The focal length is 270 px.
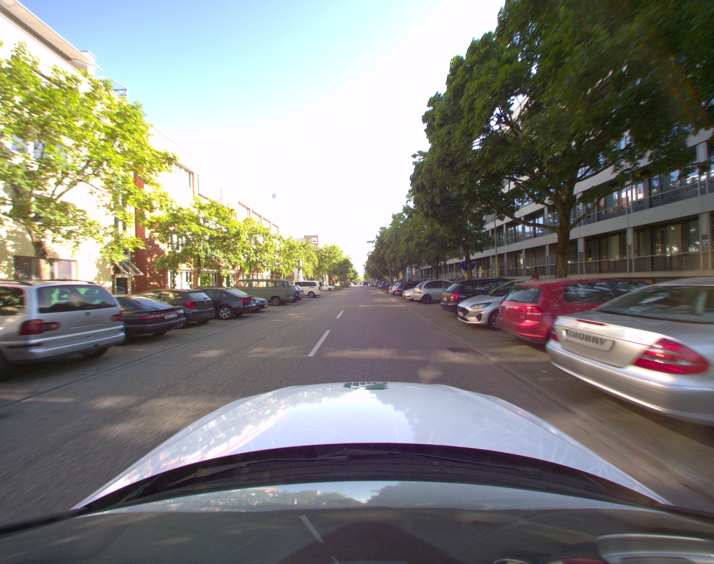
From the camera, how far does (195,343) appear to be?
748 cm

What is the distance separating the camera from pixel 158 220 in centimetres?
1866

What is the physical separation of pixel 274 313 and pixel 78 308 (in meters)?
9.85

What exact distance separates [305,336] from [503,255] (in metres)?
34.9

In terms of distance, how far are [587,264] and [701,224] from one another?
291 inches

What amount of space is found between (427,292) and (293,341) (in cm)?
1166

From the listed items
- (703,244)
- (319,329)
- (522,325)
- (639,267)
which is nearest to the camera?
(522,325)

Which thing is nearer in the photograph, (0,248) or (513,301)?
(513,301)

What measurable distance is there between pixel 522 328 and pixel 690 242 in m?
18.7

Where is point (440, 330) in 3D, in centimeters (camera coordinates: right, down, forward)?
(247, 153, 836)

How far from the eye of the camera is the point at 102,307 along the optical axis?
18.1 feet

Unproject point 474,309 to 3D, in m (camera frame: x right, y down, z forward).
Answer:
(3.21, 0.82, 7.60)

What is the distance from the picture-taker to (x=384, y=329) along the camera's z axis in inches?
339

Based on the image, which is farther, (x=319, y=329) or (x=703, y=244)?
(x=703, y=244)

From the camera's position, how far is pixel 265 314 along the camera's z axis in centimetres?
1423

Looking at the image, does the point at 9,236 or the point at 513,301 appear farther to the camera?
the point at 9,236

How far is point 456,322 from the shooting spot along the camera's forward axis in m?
9.41

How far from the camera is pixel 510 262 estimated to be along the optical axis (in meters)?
34.0

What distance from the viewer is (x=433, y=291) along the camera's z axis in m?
17.1

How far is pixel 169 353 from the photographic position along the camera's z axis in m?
6.54

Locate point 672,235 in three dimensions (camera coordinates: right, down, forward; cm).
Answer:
(1901, -274, 1633)

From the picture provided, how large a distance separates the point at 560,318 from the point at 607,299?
2.59 feet

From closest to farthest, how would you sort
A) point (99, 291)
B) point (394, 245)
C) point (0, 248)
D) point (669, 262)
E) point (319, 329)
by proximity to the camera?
1. point (99, 291)
2. point (319, 329)
3. point (0, 248)
4. point (669, 262)
5. point (394, 245)
